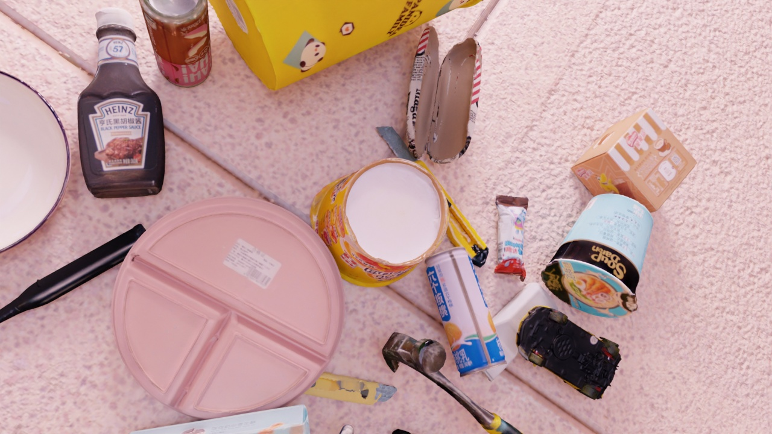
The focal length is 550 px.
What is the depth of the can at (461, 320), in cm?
61.0
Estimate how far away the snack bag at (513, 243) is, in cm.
66.8
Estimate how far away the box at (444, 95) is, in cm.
64.7
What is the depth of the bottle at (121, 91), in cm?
57.1
